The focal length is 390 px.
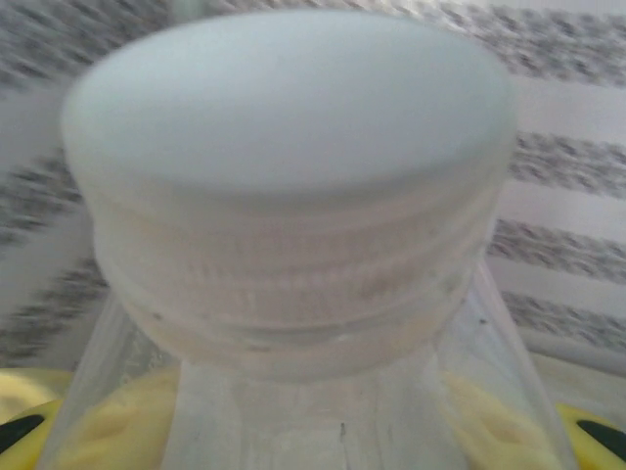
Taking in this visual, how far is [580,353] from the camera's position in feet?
2.172

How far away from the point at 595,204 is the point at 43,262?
27.28 inches

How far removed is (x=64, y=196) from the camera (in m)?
0.417

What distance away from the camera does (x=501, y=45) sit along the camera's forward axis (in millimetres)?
456

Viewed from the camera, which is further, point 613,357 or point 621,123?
point 613,357

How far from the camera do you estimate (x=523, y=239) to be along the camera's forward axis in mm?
583

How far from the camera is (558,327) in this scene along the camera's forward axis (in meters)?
0.648

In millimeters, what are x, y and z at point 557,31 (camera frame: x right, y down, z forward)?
(285, -234, 432)

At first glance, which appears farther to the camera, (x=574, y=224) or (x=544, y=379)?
(x=544, y=379)

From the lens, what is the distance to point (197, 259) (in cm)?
15.7

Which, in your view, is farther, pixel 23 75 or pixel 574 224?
pixel 574 224

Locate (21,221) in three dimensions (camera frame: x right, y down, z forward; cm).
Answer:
(-28.2, -1.6, 37.6)

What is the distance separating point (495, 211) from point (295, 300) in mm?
502

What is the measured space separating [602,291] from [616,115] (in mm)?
277

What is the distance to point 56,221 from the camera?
415 millimetres

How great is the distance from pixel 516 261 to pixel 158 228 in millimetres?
599

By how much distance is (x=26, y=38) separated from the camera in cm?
34.0
